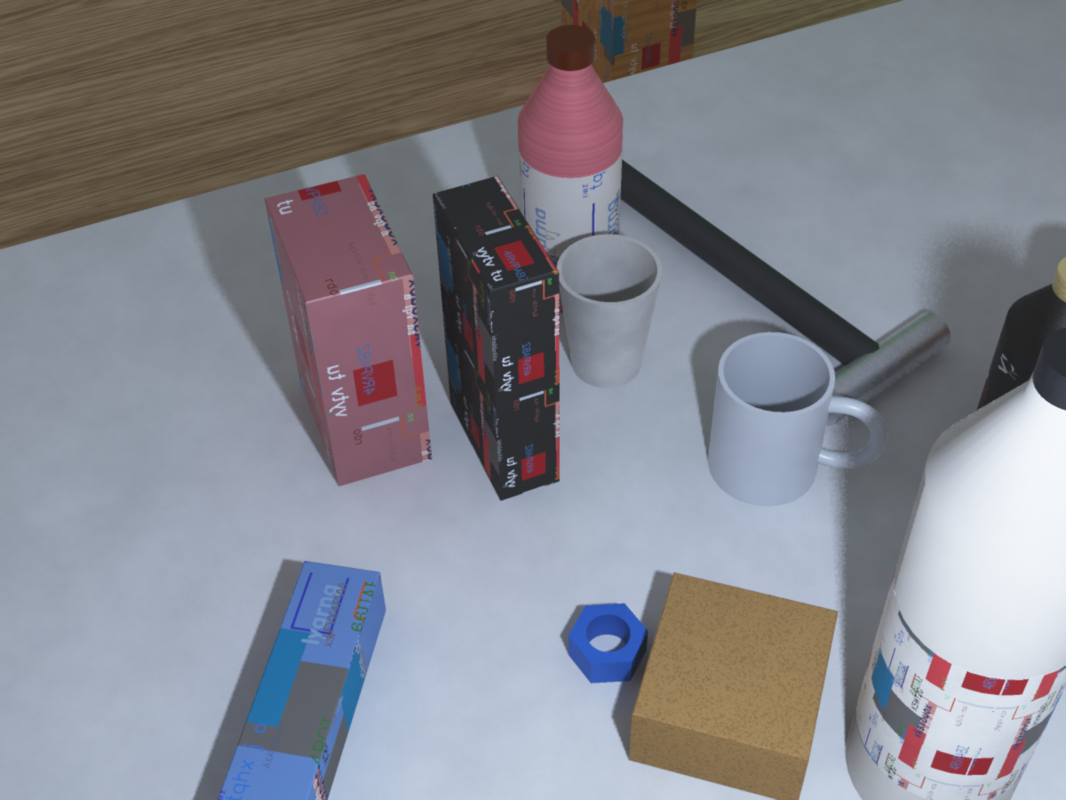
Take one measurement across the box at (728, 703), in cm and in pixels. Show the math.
Real size ~ 10.3 cm
Edges: (710, 781), (755, 591)
Apparent size = sqrt((755 - 710)**2 + (781 - 591)**2) = 195 px
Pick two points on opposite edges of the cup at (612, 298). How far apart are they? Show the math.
Real size ~ 9.9 cm
Edges: (606, 235), (621, 385)
Apparent size = sqrt((621 - 606)**2 + (385 - 235)**2) = 151 px
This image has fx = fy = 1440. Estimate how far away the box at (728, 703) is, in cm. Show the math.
Distance = focal length * real size / apparent size = 1440 * 10.3 / 195 = 76.1 cm
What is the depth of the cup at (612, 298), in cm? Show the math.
Distance = focal length * real size / apparent size = 1440 * 9.9 / 151 = 94.4 cm
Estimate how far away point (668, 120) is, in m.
1.152
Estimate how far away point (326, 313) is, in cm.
79.6
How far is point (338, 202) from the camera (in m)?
0.842
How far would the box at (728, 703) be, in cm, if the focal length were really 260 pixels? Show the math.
Distance = focal length * real size / apparent size = 260 * 10.3 / 195 = 13.7 cm
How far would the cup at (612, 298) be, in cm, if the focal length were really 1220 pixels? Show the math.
Distance = focal length * real size / apparent size = 1220 * 9.9 / 151 = 80.0 cm
